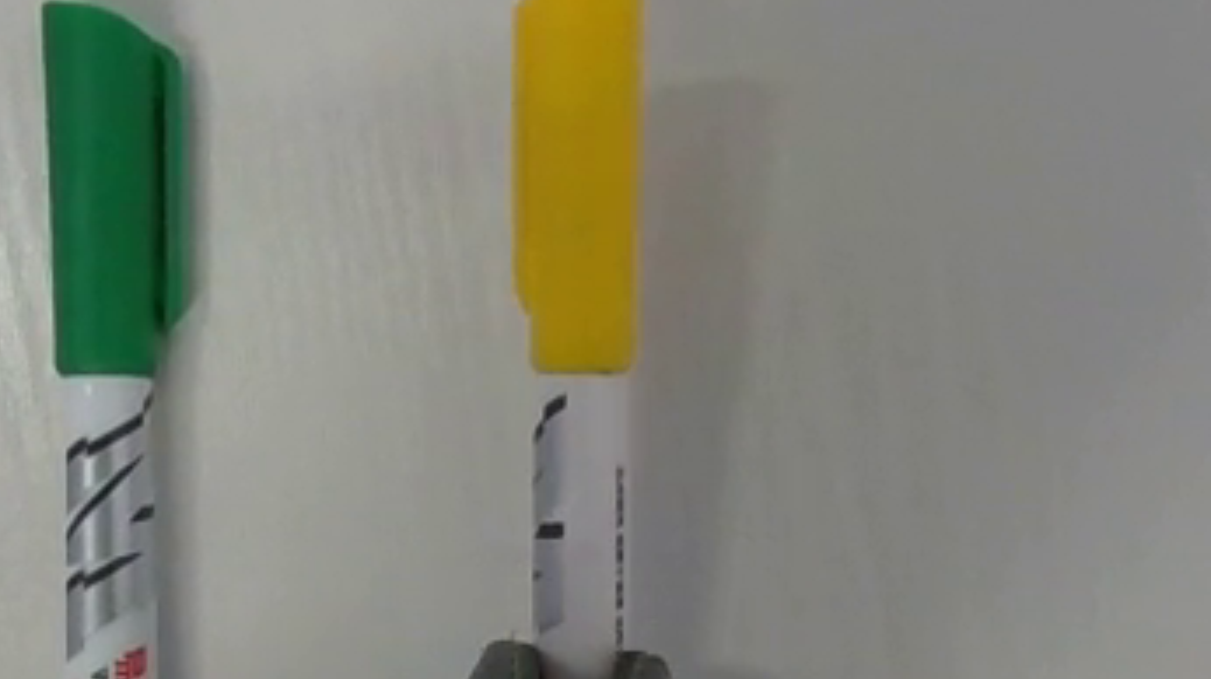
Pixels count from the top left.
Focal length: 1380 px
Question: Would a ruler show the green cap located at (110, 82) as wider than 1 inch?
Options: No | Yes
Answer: No

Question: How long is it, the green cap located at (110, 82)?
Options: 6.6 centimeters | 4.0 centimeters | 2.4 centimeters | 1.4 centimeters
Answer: 4.0 centimeters

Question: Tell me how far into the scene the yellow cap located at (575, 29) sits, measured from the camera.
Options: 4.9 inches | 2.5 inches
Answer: 4.9 inches

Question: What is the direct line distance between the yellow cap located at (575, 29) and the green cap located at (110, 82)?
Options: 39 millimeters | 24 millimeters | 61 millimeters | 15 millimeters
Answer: 61 millimeters

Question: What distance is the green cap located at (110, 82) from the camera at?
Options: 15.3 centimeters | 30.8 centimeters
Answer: 15.3 centimeters

